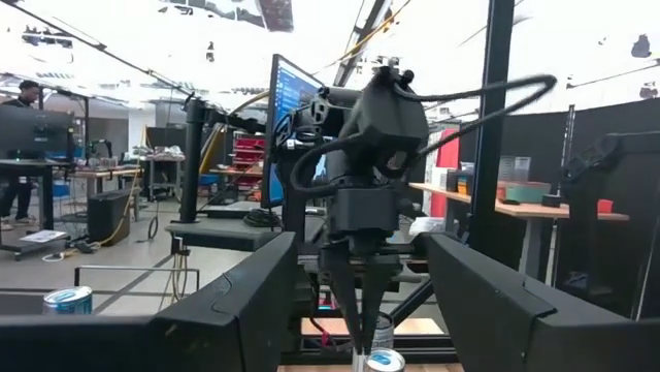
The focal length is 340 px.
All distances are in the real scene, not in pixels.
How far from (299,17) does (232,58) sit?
157.6 centimetres

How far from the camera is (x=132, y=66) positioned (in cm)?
488.1

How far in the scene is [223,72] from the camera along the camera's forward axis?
4.88 metres

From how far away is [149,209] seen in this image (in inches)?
218.03

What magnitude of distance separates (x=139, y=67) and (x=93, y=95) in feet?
2.61

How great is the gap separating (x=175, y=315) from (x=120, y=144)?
6.02 meters

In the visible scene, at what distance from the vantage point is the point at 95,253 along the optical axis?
3.59m

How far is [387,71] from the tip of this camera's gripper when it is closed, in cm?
21.4

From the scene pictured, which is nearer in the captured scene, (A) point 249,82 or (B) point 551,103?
(B) point 551,103

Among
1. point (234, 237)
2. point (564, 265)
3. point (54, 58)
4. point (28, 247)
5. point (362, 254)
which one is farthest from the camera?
point (54, 58)

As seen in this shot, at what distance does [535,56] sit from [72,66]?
6.17 m

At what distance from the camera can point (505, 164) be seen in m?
2.69

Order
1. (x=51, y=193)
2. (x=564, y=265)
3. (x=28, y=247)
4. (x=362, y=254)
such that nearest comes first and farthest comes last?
(x=362, y=254), (x=564, y=265), (x=28, y=247), (x=51, y=193)

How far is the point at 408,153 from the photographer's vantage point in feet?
0.95

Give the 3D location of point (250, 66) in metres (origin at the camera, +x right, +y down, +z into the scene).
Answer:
(-1.192, -1.757, 4.790)

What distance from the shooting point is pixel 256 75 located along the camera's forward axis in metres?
4.82

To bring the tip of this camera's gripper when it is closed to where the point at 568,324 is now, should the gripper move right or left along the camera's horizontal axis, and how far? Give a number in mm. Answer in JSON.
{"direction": "right", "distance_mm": 28}

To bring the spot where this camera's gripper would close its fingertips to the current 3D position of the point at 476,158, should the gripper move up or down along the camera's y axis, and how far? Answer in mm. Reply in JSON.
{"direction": "up", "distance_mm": 76}

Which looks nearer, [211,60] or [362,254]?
[362,254]

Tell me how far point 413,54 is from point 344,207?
4953 millimetres

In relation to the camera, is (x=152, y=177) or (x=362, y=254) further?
(x=152, y=177)

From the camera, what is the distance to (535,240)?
223.4cm

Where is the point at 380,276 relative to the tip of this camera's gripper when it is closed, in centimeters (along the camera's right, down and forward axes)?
(3.1, 5.7, 18.1)

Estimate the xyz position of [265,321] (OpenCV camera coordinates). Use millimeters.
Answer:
(-14, 28, 71)

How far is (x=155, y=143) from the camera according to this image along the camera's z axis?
5.33m

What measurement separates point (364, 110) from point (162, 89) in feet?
19.02

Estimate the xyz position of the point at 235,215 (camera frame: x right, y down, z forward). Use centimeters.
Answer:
(-34.8, 9.4, 119.3)
